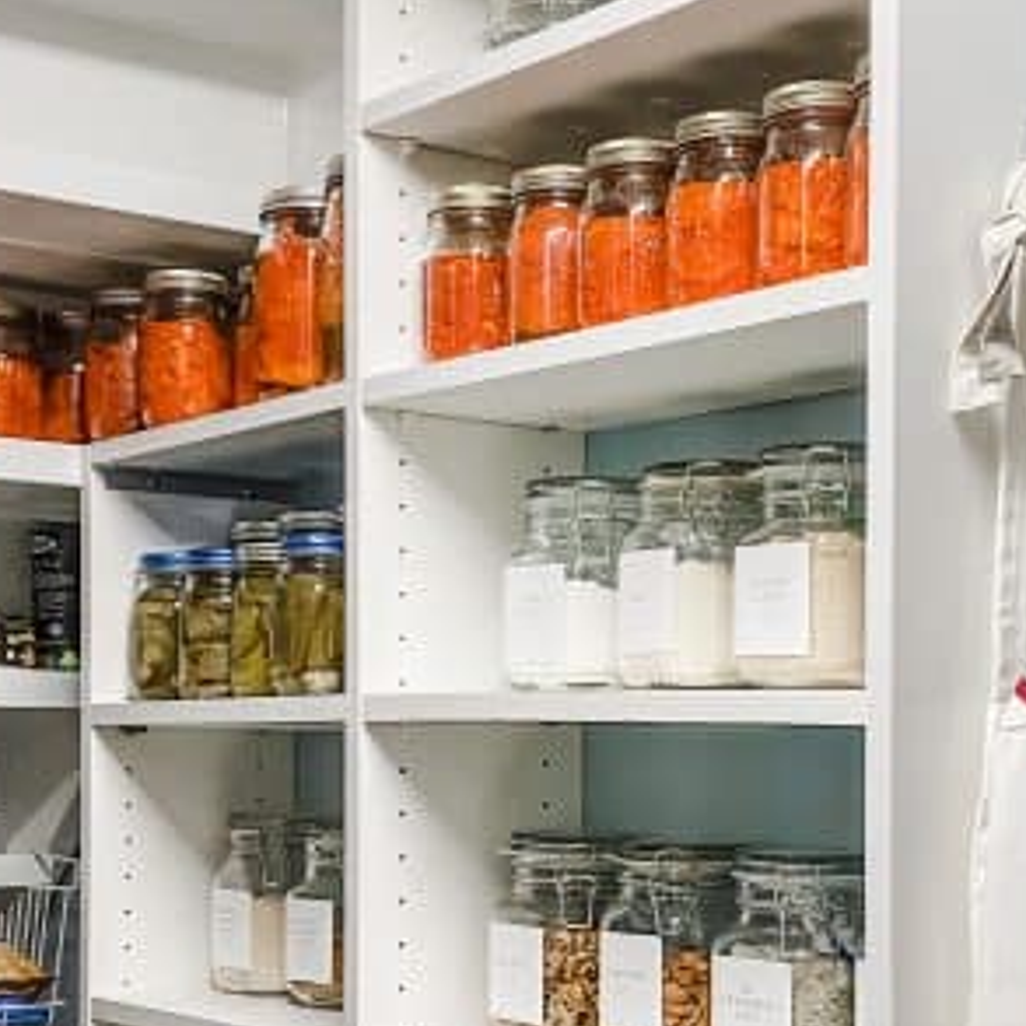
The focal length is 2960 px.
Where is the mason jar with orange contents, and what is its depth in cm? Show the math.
Position in the image: (807, 180)
Endpoints: (793, 281), (814, 82)
Size in the image = √((814 - 793)² + (281 - 82)²) = 200 px
Actual size ≈ 15.7 cm
Depth = focal length × actual size / size in the image = 2960 × 15.7 / 200 = 232.4 cm
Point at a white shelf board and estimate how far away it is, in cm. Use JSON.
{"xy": [656, 50], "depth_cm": 245.8}
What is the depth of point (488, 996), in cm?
279.7
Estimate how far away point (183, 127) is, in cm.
319.7
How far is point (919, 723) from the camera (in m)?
2.163
